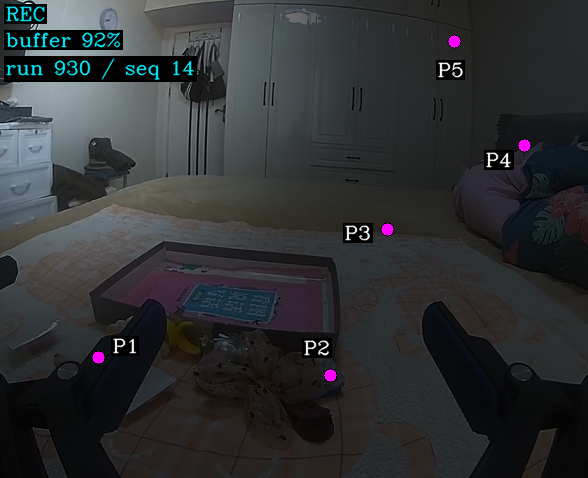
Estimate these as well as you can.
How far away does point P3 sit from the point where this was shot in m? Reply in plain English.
Approximately 0.881 metres.
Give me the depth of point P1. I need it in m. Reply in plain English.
About 0.070 metres.
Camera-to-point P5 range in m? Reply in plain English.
2.350 metres or so.
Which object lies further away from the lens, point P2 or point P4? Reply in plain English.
Point P4 is the farther one.
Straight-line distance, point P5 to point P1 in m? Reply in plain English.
3.406 metres or so.
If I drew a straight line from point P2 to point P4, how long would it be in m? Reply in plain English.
Estimated: 1.998 metres.
